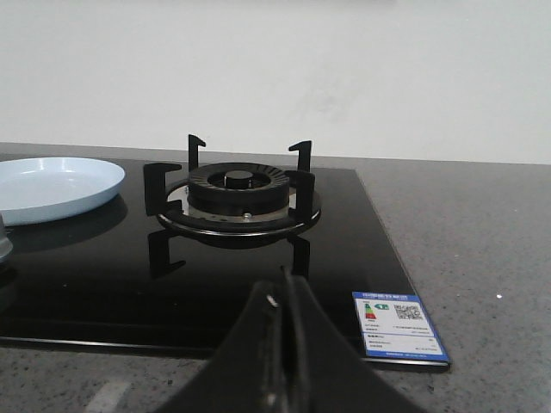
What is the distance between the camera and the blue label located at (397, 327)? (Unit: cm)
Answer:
Around 26.7 centimeters.
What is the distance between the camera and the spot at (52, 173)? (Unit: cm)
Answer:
Around 52.3 centimeters.
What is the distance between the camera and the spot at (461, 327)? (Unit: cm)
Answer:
Around 28.2 centimeters.
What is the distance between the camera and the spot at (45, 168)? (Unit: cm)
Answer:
Around 52.5 centimeters.
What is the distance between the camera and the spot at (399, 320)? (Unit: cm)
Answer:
Around 27.4 centimeters.
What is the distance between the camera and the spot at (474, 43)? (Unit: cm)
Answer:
Around 66.7 centimeters.
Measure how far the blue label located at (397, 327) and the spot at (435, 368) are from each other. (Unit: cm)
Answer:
Around 3.5 centimeters.
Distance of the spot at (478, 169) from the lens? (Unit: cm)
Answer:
Around 66.2 centimeters.
